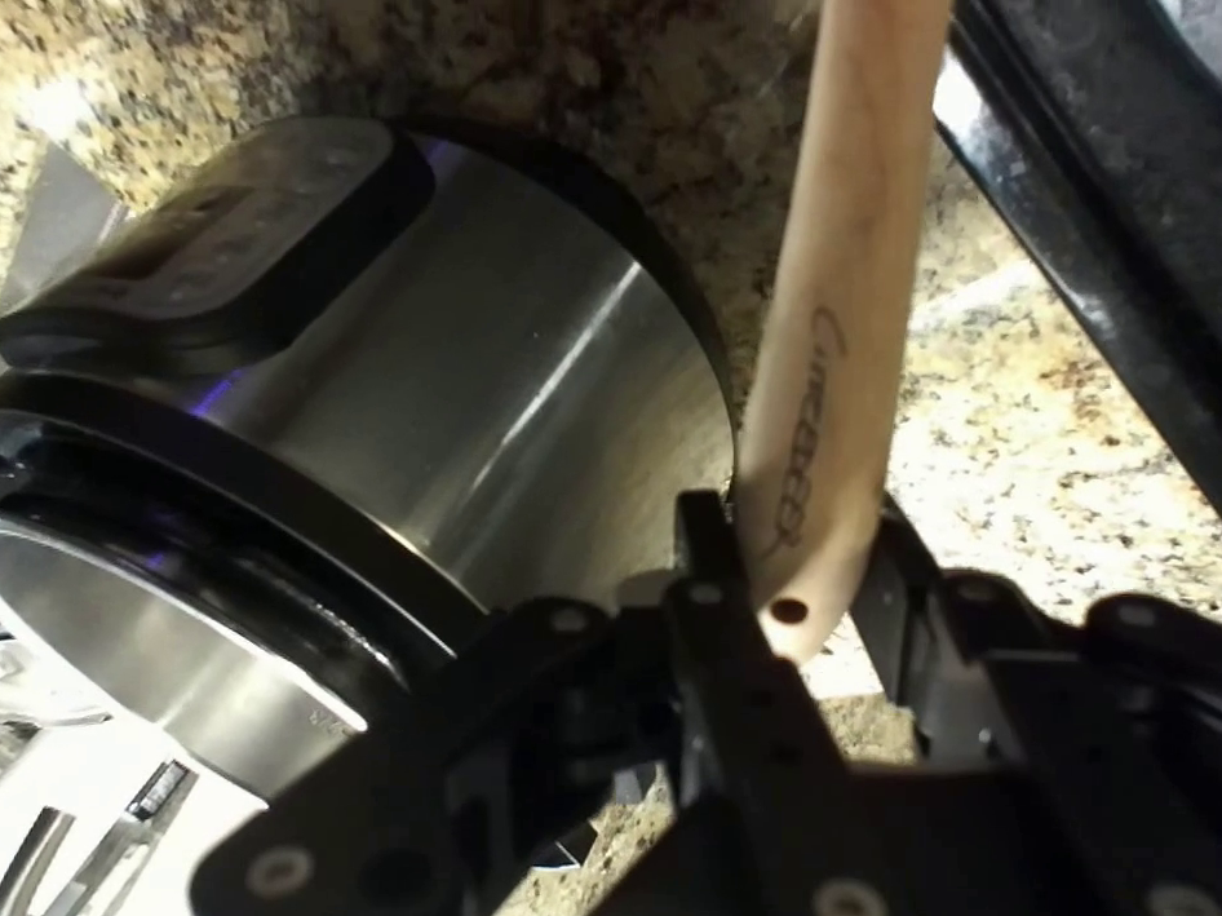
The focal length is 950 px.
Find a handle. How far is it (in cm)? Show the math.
Location: (814, 447)
Endpoints: (769, 315), (904, 335)
Span in the image = sqrt((904 - 769)**2 + (335 - 315)**2) = 136 px
Actual span ~ 2.2 cm
Depth = focal length * actual span / span in the image = 950 * 2.2 / 136 = 15.4 cm
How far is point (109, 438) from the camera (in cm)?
23.7
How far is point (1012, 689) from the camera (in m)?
0.099
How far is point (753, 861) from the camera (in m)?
0.074
